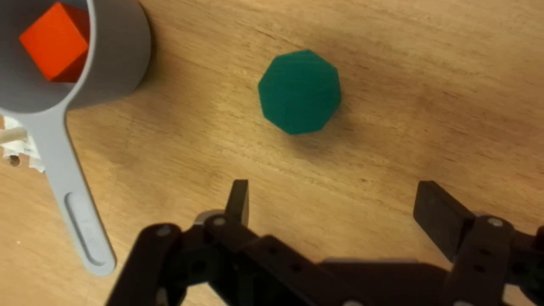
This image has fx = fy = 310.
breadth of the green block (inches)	1.5
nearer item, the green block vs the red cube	green block
